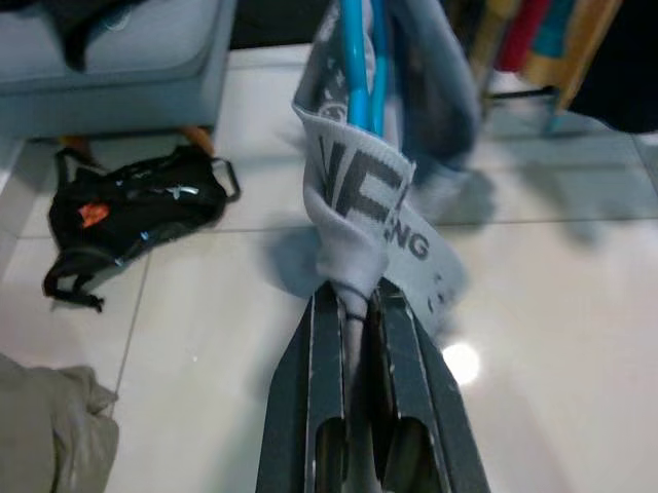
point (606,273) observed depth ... 87 centimetres
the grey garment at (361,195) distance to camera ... 9 centimetres
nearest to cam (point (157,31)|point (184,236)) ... point (157,31)
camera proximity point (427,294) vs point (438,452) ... point (438,452)
